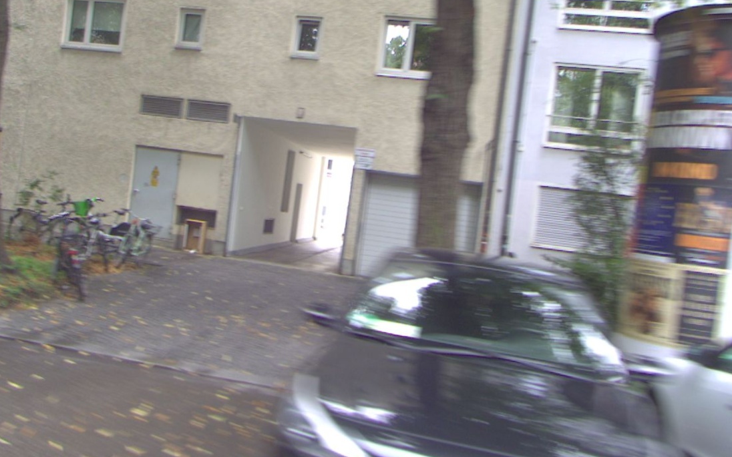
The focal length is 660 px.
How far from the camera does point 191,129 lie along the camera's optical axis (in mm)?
16512

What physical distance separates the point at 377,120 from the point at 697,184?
9.52m

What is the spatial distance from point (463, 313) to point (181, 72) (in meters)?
13.2

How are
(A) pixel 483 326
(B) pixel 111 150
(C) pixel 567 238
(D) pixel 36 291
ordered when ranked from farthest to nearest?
(B) pixel 111 150 → (C) pixel 567 238 → (D) pixel 36 291 → (A) pixel 483 326

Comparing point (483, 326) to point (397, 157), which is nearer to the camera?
point (483, 326)

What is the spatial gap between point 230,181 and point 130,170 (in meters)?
2.76

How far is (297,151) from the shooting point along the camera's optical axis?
22.4m

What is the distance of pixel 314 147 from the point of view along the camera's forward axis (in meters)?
22.9

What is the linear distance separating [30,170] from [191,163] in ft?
15.1

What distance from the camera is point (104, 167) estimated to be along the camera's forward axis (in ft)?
55.1

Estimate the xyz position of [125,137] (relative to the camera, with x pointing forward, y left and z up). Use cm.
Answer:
(1671, 629, 230)

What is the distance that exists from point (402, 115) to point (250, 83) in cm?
389

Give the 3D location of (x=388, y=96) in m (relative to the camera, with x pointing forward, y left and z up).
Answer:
(15.94, -0.50, 3.06)

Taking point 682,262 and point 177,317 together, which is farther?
point 177,317

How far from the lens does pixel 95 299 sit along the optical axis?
8.78 m

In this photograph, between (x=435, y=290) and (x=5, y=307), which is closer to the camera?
(x=435, y=290)

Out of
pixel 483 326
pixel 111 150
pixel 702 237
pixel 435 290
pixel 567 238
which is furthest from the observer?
pixel 111 150

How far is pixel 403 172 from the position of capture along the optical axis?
52.2 ft

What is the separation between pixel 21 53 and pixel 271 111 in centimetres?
727

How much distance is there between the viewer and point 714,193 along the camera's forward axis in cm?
717

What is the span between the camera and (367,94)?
16.0 metres

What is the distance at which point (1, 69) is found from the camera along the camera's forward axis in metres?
8.33

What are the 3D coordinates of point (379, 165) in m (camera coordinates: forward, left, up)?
(15.98, -0.29, 1.47)
